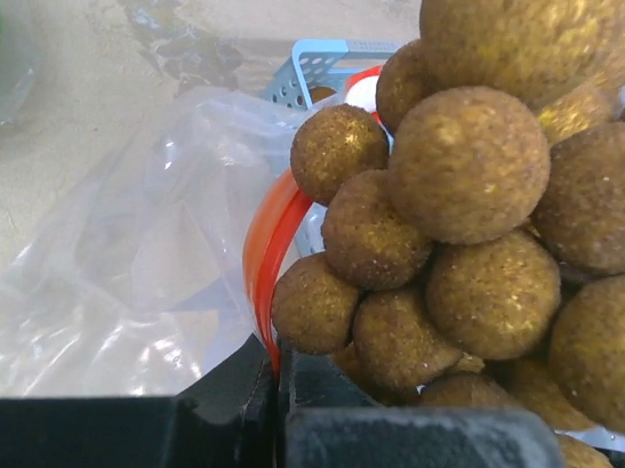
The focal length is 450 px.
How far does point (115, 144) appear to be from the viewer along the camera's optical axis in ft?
1.069

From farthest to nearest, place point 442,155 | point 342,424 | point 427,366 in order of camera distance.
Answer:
1. point 427,366
2. point 442,155
3. point 342,424

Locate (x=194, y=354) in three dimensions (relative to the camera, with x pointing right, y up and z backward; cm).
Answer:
(-8.6, -8.8, -32.1)

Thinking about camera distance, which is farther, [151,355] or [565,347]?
[151,355]

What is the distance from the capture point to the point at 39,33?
1.012 feet

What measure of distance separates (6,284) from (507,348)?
0.294 metres

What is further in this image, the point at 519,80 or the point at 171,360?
the point at 171,360

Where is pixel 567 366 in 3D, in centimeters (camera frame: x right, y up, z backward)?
(4.0, -2.1, -7.0)

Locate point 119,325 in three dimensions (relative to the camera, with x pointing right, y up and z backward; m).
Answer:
(-0.131, -0.062, -0.296)

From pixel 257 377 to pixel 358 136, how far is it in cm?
5.3

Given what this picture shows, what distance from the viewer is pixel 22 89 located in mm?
295

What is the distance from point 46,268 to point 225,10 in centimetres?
27.9

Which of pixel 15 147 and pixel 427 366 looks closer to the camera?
pixel 427 366

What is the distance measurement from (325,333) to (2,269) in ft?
0.852

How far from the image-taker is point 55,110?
30.5 centimetres

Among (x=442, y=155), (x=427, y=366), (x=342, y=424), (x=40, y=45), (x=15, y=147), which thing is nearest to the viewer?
(x=342, y=424)

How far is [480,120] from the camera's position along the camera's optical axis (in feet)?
0.201

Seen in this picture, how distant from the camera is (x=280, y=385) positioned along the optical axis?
84mm

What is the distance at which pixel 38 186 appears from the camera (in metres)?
0.289

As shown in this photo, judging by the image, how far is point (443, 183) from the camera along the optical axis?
0.064 metres

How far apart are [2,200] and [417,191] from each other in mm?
297

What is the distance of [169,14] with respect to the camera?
1.231 feet

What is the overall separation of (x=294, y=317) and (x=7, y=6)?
0.336 meters
